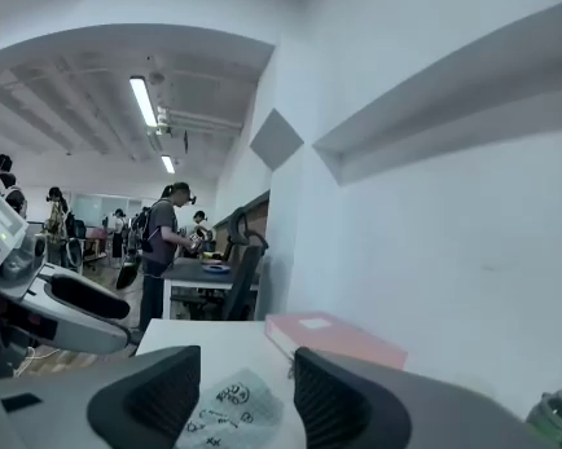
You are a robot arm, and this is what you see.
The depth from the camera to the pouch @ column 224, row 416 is 17 cm.
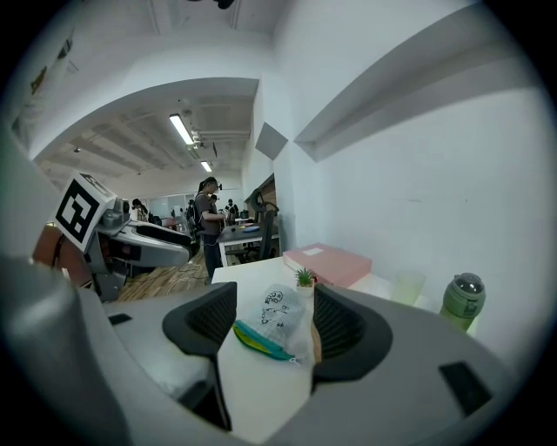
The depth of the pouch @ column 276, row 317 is 25 cm.
